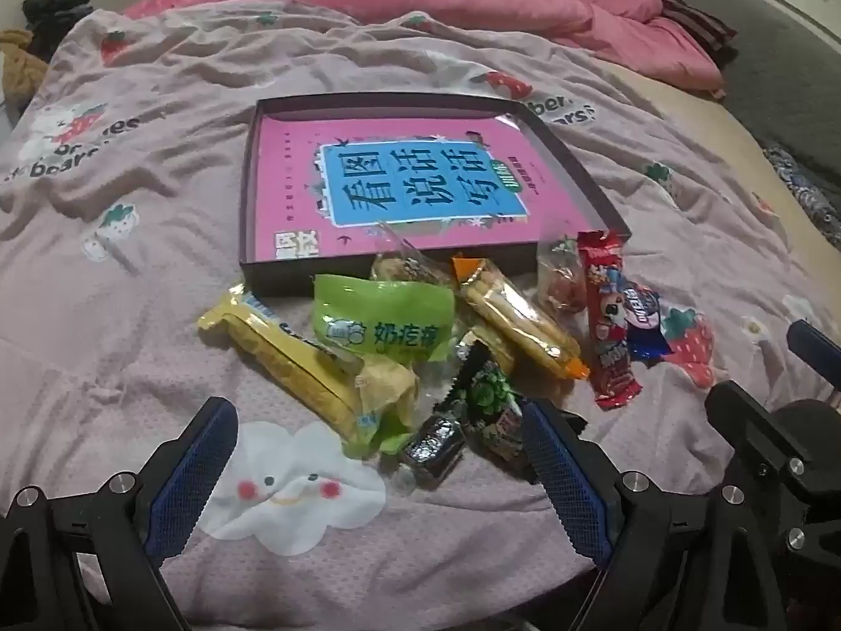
> Locate a yellow packet and estimate the distance from the camera (m). Format: JSON
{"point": [290, 360], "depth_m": 0.196}
> Locate a red packet with one point. Format: JSON
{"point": [607, 318]}
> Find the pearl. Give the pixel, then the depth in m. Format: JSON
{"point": null, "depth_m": null}
> Locate an orange-ended packet and estimate the distance from the camera (m). Format: JSON
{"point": [520, 321], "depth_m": 0.211}
